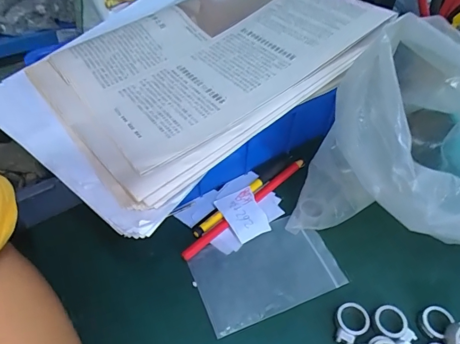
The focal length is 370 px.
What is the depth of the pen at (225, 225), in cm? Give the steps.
Edges: (182, 258), (303, 159)
True size parallel to the image plane ≈ 15.3 cm
Apparent size = sqrt((303 - 182)^2 + (258 - 159)^2) = 156 px
Distance from the camera = focal length * true size / apparent size = 370 * 15.3 / 156 = 36.3 cm
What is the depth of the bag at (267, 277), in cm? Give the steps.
Edges: (201, 298), (326, 246)
True size parallel to the image plane ≈ 12.1 cm
Apparent size = sqrt((326 - 201)^2 + (298 - 246)^2) = 135 px
Distance from the camera = focal length * true size / apparent size = 370 * 12.1 / 135 = 33.2 cm
